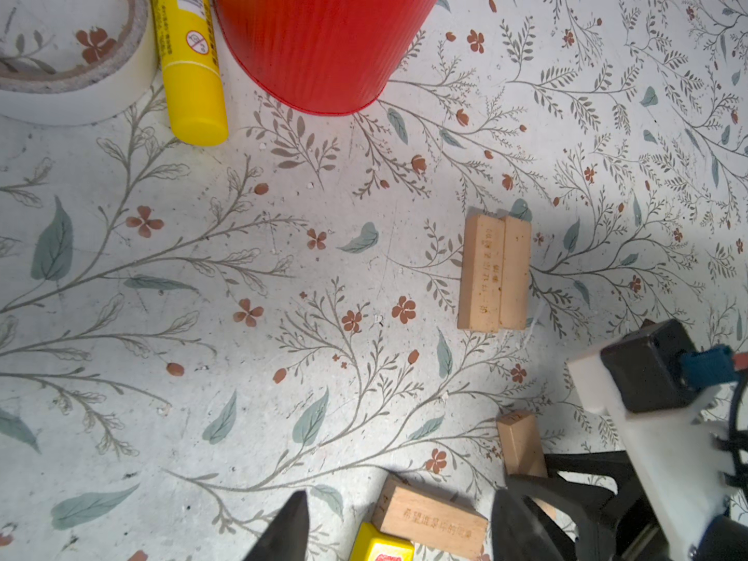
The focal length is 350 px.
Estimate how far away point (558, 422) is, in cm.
28.0
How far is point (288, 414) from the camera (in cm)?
19.5
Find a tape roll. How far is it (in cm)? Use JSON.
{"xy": [36, 91], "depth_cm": 13.8}
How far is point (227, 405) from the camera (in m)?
0.183
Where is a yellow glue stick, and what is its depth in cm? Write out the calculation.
Location: (191, 70)
Endpoints: (162, 76), (218, 68)
Apparent size = sqrt((218 - 162)^2 + (76 - 68)^2) = 57 px
Physical size: about 2.5 cm
Depth = focal length * physical size / apparent size = 350 * 2.5 / 57 = 15.4 cm
